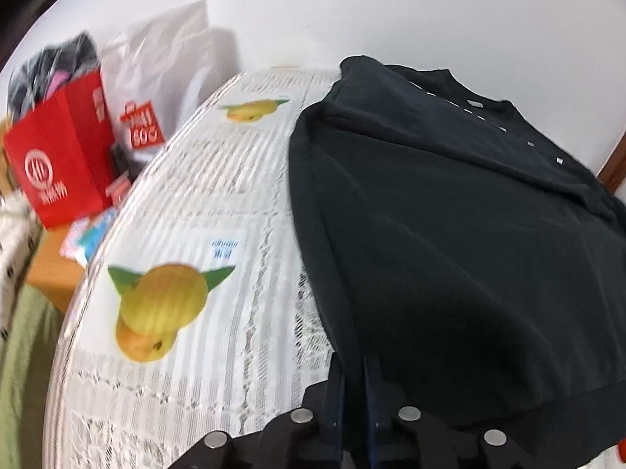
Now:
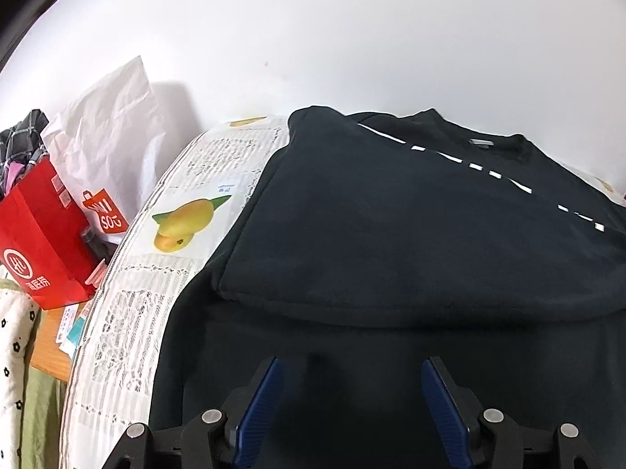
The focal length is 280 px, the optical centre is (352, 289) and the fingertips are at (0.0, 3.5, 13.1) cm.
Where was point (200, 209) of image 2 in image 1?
[266, 103]
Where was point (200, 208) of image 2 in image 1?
[265, 102]
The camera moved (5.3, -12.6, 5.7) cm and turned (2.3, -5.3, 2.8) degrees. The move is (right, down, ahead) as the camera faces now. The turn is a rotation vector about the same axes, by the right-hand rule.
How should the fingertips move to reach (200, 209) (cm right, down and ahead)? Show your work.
Match in image 1: (266, 103)
Lens distortion: large, but it has little effect on this depth
Corrected for the turn = (266, 103) rotated by (-2.3, 5.3, -2.8) degrees = (287, 127)
Disparity in x = 287 - 200 = 87 px
Pixels from centre = 287 - 352 = -65 px
Depth = (focal length * move right - pixels from centre * move ahead) / disparity = (280 * 5.3 - (-65) * 5.7) / 87 = (1484 - (-370.5)) / 87 = 1854.5 / 87 = 21.3 cm
Right of the camera ≈ -13.4 cm
Down from the camera ≈ -7.1 cm
Offset = (right, down, depth) - fingertips = (-13.4, -7.1, 21.3) - (0.0, 3.5, 13.1) = (-13.4, -10.6, 8.2) cm
Between the fingers? no
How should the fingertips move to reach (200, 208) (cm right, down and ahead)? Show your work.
Match in image 1: (265, 102)
Lens distortion: large, but it has little effect on this depth
Corrected for the turn = (265, 102) rotated by (-2.3, 5.3, -2.8) degrees = (286, 126)
Disparity in x = 286 - 200 = 86 px
Pixels from centre = 286 - 352 = -66 px
Depth = (focal length * move right - pixels from centre * move ahead) / disparity = (280 * 5.3 - (-66) * 5.7) / 86 = (1484 - (-376.2)) / 86 = 1860.2 / 86 = 21.6 cm
Right of the camera ≈ -13.7 cm
Down from the camera ≈ -7.3 cm
Offset = (right, down, depth) - fingertips = (-13.7, -7.3, 21.6) - (0.0, 3.5, 13.1) = (-13.7, -10.8, 8.5) cm
Between the fingers? no
